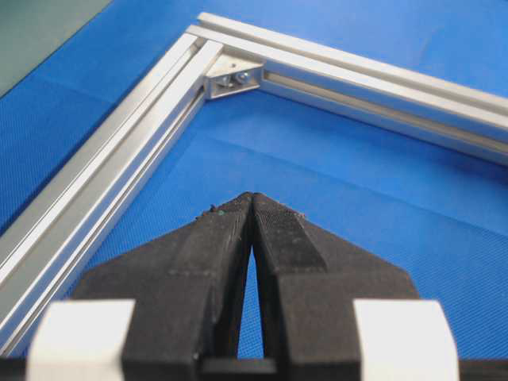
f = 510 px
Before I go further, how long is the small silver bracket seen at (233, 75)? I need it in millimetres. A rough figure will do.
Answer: 40 mm
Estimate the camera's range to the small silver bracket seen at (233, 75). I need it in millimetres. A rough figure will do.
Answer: 340 mm
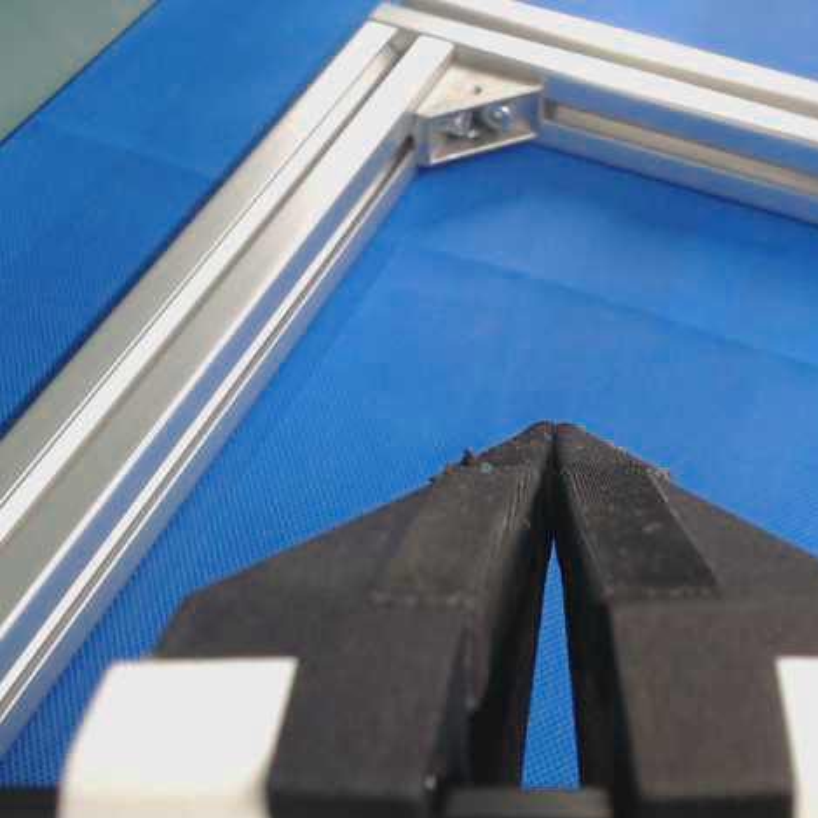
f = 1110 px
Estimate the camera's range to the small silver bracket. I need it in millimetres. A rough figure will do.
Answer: 344 mm
